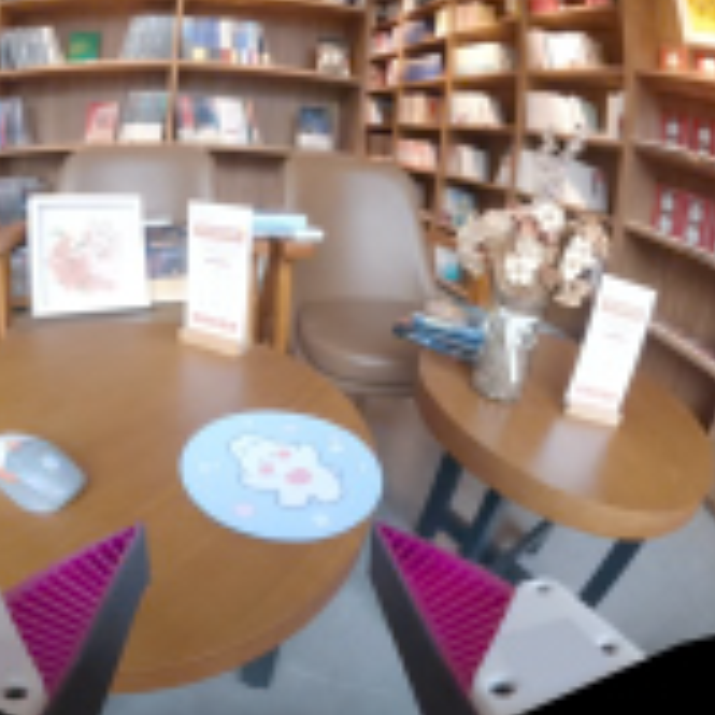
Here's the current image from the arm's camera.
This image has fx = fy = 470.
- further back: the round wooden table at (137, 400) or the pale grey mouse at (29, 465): the round wooden table
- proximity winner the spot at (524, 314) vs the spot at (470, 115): the spot at (524, 314)
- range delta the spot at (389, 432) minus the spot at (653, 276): -0.27 m
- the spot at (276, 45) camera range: 1.92 m
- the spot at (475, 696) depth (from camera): 0.07 m
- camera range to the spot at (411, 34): 3.15 m
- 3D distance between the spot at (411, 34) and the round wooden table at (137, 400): 3.82 m
